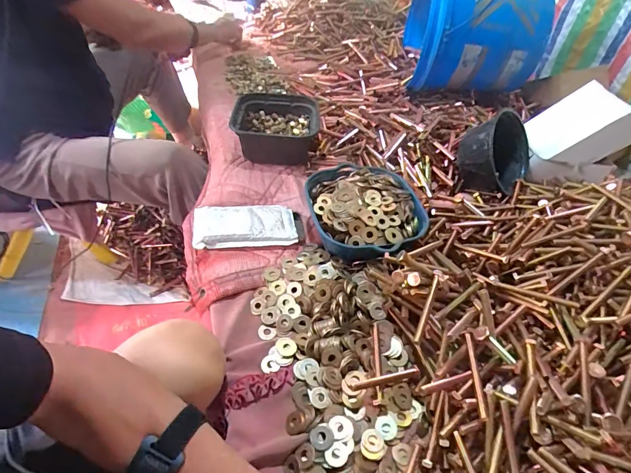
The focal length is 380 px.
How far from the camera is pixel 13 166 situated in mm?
821

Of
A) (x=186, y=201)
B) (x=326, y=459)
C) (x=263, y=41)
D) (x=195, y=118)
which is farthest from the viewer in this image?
(x=195, y=118)

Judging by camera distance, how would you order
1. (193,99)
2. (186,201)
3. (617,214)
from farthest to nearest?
(193,99)
(186,201)
(617,214)

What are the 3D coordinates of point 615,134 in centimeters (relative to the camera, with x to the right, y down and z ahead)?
(57.8, -19.7, 73.2)

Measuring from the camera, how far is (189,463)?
301 mm

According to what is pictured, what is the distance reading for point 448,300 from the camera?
50.3 cm

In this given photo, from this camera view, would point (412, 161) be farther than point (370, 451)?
Yes

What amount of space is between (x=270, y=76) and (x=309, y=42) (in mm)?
307

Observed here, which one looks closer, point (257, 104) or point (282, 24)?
point (257, 104)

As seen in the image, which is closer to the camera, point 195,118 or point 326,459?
point 326,459

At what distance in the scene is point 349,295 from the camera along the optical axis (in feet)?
1.734

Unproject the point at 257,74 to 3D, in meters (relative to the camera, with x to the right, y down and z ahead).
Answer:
(-0.150, -0.422, 0.986)

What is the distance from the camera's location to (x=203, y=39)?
1.018 metres

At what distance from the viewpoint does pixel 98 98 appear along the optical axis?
955 millimetres

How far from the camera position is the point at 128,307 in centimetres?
103.8

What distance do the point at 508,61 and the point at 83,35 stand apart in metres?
0.934

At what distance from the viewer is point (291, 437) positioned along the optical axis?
42.0 cm

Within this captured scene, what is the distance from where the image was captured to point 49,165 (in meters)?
0.817

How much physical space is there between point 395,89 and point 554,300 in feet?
2.082

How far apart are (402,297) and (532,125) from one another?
23.19 inches

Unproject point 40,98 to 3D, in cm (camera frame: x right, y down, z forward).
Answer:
(-69.8, -35.1, 96.1)

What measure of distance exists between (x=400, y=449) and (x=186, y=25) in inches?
37.51

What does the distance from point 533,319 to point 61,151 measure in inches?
36.88
